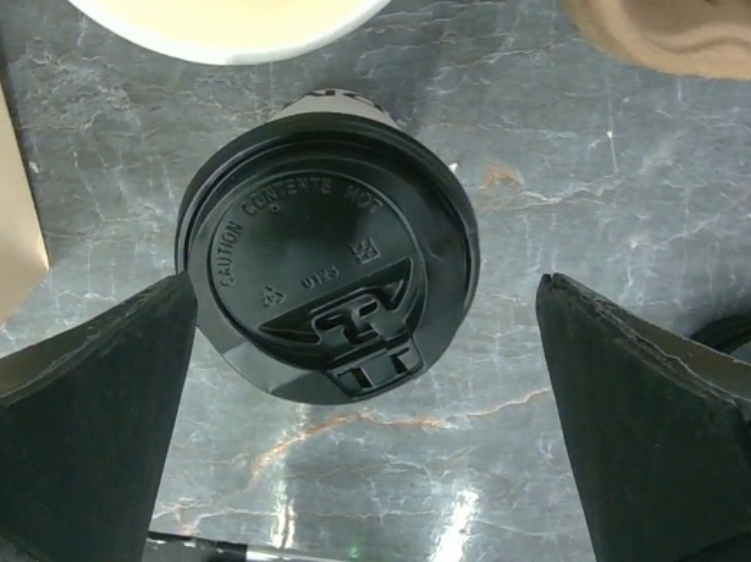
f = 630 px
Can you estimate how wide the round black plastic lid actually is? 86mm
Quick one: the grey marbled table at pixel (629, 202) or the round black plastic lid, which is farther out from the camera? The grey marbled table
